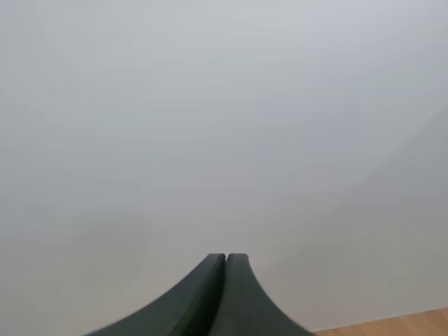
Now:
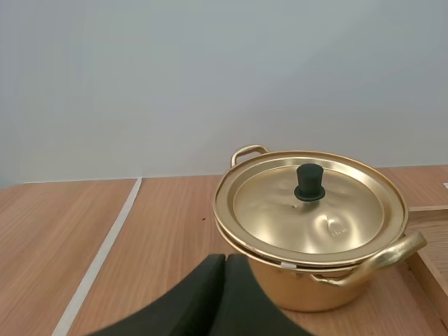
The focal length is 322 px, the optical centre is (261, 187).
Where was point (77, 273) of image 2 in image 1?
out of view
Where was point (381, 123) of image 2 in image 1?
[345, 292]
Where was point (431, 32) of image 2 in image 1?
[366, 230]
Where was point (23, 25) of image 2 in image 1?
[74, 261]
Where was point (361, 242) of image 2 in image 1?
out of view
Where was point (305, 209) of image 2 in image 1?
out of view
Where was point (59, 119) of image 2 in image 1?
[92, 321]
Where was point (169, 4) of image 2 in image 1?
[179, 237]
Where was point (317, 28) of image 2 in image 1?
[285, 238]
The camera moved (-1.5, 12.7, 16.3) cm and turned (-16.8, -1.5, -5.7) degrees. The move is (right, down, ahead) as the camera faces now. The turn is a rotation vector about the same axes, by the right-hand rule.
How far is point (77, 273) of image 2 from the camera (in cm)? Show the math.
Same point in image 1: out of view, so can't triangulate
Depth by eye ≈ 32.0 cm
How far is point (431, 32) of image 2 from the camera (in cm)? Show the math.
Same point in image 1: (366, 230)
Lens distortion: small
Without the rotation = (366, 230) rotated by (16.8, 1.5, 5.7) degrees = (375, 146)
Parallax in y = 146 - 32 = 114 px
Pixels from centre = 146 - 187 = -41 px
Depth = (focal length · move down - pixels from centre · move ahead) / parallax = (322 · 12.7 - (-41) · 16.3) / 114 = (4089.4 - (-668.3)) / 114 = 4757.7 / 114 = 41.7 cm
